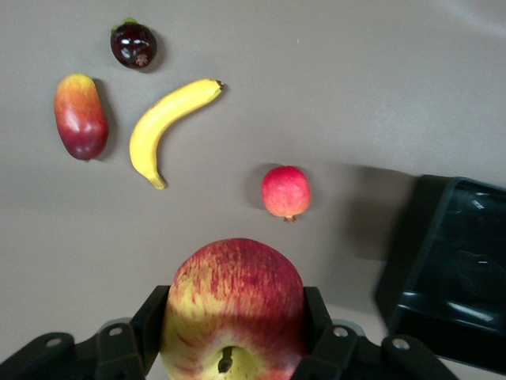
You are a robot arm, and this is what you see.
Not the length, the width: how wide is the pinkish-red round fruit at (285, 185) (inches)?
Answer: 2.8 in wide.
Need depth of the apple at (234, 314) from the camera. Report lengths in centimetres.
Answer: The depth is 12.7 cm.
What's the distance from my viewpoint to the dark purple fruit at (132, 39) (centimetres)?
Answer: It's about 40.7 cm away.
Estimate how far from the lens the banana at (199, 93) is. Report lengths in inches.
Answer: About 17.3 in.
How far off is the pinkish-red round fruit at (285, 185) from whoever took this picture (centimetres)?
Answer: Roughly 43.7 cm from the viewpoint.
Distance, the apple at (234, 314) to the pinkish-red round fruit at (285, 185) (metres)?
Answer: Approximately 0.321 m.
